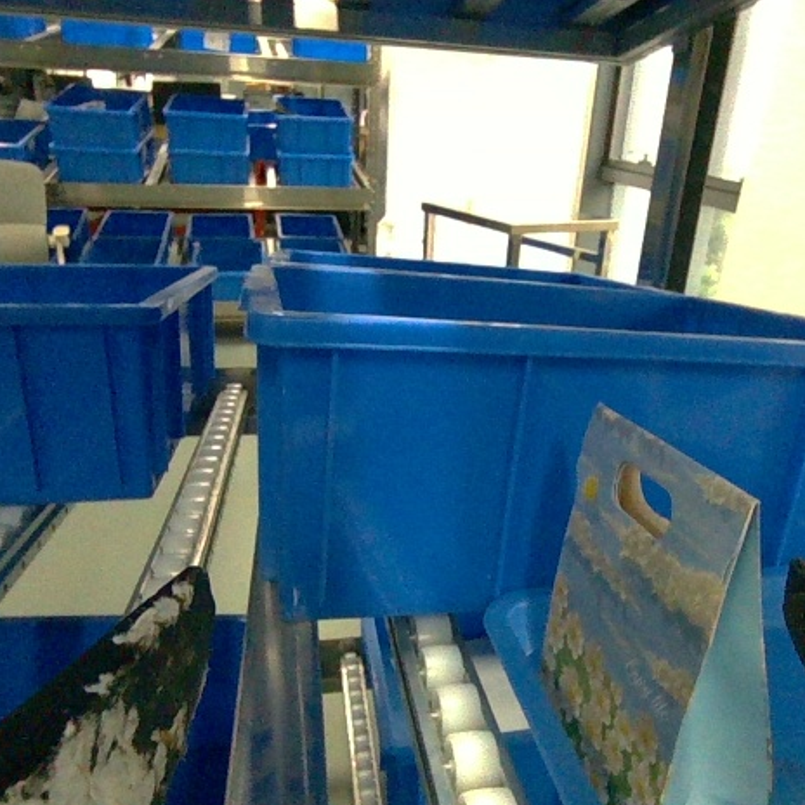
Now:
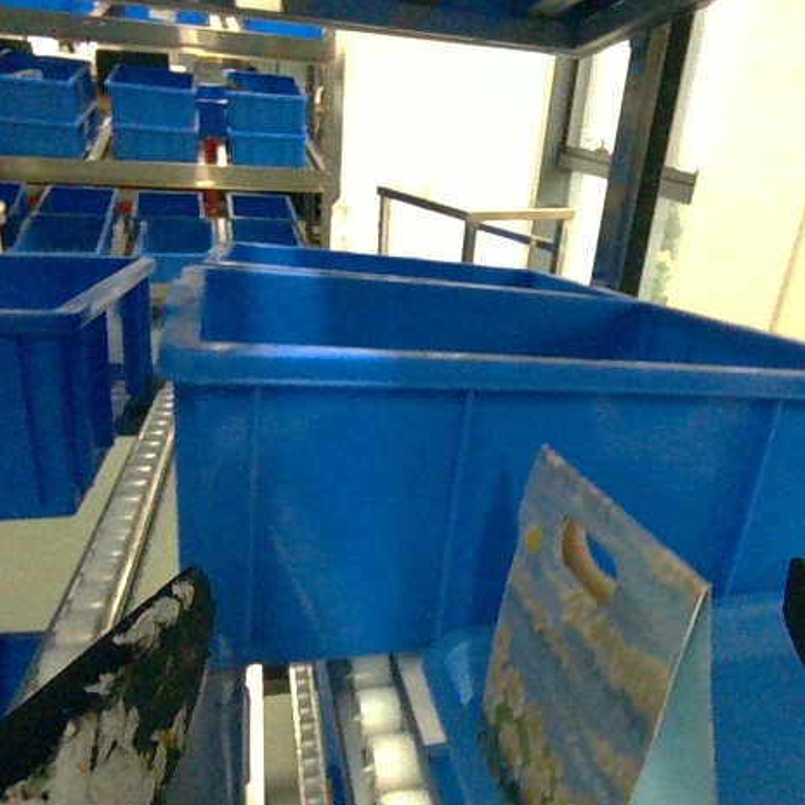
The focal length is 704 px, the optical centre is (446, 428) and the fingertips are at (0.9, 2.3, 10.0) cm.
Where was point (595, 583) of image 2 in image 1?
[650, 523]
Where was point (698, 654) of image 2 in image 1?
[749, 561]
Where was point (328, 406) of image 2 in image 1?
[399, 372]
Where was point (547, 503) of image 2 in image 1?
[604, 453]
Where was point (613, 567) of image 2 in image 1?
[667, 503]
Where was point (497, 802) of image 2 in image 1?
[560, 737]
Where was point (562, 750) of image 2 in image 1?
[622, 677]
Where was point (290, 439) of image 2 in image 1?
[364, 403]
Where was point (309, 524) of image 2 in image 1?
[380, 484]
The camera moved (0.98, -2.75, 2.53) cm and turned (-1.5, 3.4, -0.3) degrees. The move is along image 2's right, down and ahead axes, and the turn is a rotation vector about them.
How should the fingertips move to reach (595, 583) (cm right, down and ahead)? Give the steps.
Same point in image 1: (650, 523)
Lens distortion: small
With the camera's turn undone = (650, 523) rotated by (1.5, -3.4, 0.3) degrees = (604, 504)
Disparity in y = 504 - 583 = -79 px
Pixels from centre = 504 - 428 = 76 px
Depth = (focal length * move down - pixels from centre * move ahead) / disparity = (704 * (-2.75) - 76 * 2.53) / (-79) = (-1936 - 192.28) / (-79) = -2128.28 / (-79) = 26.9 cm
Right of the camera = (x - centre x) * depth / focal length = (595 - 446) * 26.9 / 704 = 5.7 cm
Down from the camera = (y - centre y) * depth / focal length = (583 - 428) * 26.9 / 704 = 5.9 cm
From the fingertips = (right, down, depth) - fingertips = (5.7, 5.9, 26.9) - (0.9, 2.3, 10.0) = (4.8, 3.6, 16.9) cm
Between the fingers? no
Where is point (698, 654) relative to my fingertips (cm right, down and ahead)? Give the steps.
Same point in image 1: (749, 561)
Lens distortion: small
With the camera's turn undone = (749, 561) rotated by (1.5, -3.4, 0.3) degrees = (699, 541)
Disparity in y = 541 - 654 = -113 px
Pixels from centre = 541 - 428 = 113 px
Depth = (focal length * move down - pixels from centre * move ahead) / disparity = (704 * (-2.75) - 113 * 2.53) / (-113) = (-1936 - 285.89) / (-113) = -2221.89 / (-113) = 19.7 cm
Right of the camera = (x - centre x) * depth / focal length = (698 - 446) * 19.7 / 704 = 7.1 cm
Down from the camera = (y - centre y) * depth / focal length = (654 - 428) * 19.7 / 704 = 6.3 cm
From the fingertips = (right, down, depth) - fingertips = (7.1, 6.3, 19.7) - (0.9, 2.3, 10.0) = (6.2, 4.0, 9.7) cm
Between the fingers? no
